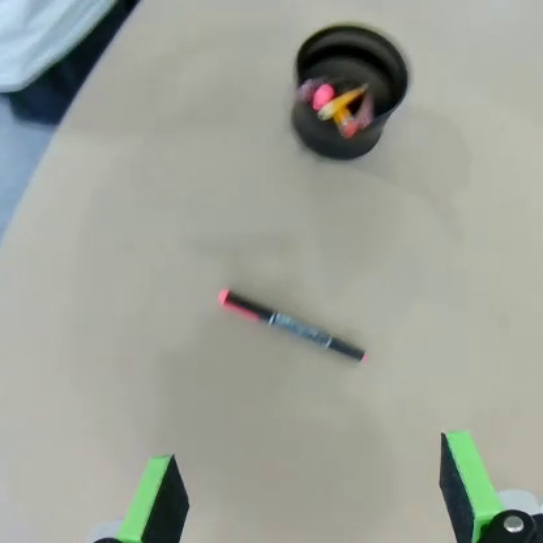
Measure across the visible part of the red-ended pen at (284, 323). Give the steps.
True span ≈ 13.4 cm
Endpoints: (220, 296), (364, 358)
Span in pixels = √((364 − 220)² + (358 − 296)²) = 157 px
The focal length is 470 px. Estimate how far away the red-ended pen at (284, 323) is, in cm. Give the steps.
Depth = focal length × true span / span in pixels = 470 × 13.4 / 157 = 40.1 cm
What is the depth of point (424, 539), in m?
0.425
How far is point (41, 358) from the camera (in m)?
0.400
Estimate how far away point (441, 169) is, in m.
0.406
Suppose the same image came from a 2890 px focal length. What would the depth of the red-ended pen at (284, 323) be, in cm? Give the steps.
Depth = focal length × true span / span in pixels = 2890 × 13.4 / 157 = 246.7 cm
